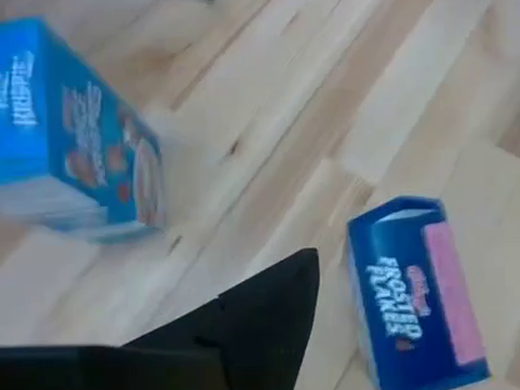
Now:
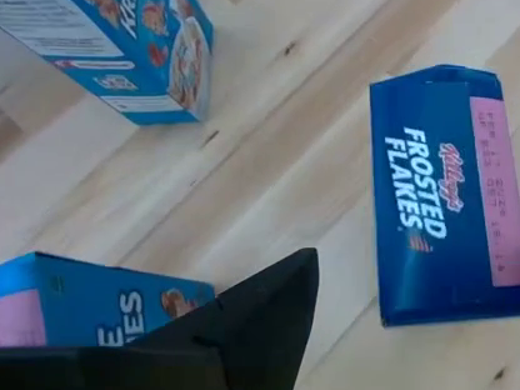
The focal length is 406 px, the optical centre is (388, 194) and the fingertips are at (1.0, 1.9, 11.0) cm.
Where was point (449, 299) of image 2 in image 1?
[428, 380]
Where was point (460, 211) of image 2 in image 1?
[429, 315]
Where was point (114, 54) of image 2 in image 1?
[89, 204]
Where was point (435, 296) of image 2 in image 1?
[419, 380]
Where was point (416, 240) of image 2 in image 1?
[402, 342]
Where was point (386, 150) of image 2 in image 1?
[370, 276]
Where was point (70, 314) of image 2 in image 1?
out of view
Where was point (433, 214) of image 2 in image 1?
[410, 320]
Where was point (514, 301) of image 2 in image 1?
[472, 373]
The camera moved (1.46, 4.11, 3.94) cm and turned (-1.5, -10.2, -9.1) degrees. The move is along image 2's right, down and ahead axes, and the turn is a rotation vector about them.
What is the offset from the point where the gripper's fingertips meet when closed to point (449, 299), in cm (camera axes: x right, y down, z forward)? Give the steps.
In image 1: (428, 380)
Lens distortion: small
Without the rotation = (428, 380) rotated by (1.5, 10.2, 9.1) degrees = (472, 382)
Shift in y = 382 − 299 = 83 px
Pixels from centre = 382 − 194 = 188 px
Depth = (focal length × move down − pixels from centre × move ahead) ÷ shift = (406 × 4.11 − 188 × 3.94) ÷ 83 = (1668.66 − 740.72) ÷ 83 = 927.94 ÷ 83 = 11.2 cm
Right of the camera = (x − centre x) × depth ÷ focal length = (449 − 388) × 11.2 ÷ 406 = 1.7 cm
Down from the camera = (y − centre y) × depth ÷ focal length = (299 − 194) × 11.2 ÷ 406 = 2.9 cm
From the fingertips = (right, down, depth) − fingertips = (1.7, 2.9, 11.2) − (1.0, 1.9, 11.0) = (0.7, 1.0, 0.2) cm
Between the fingers? maybe
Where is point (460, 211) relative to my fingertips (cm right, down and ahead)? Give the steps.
In image 1: (429, 315)
Lens distortion: small
Without the rotation = (429, 315) rotated by (1.5, 10.2, 9.1) degrees = (484, 318)
Shift in y = 318 − 211 = 107 px
Pixels from centre = 318 − 194 = 124 px
Depth = (focal length × move down − pixels from centre × move ahead) ÷ shift = (406 × 4.11 − 124 × 3.94) ÷ 107 = (1668.66 − 488.56) ÷ 107 = 1180.1 ÷ 107 = 11.0 cm
Right of the camera = (x − centre x) × depth ÷ focal length = (460 − 388) × 11.0 ÷ 406 = 2.0 cm
Down from the camera = (y − centre y) × depth ÷ focal length = (211 − 194) × 11.0 ÷ 406 = 0.5 cm
From the fingertips = (right, down, depth) − fingertips = (2.0, 0.5, 11.0) − (1.0, 1.9, 11.0) = (1.0, -1.4, 0.0) cm
Between the fingers? maybe
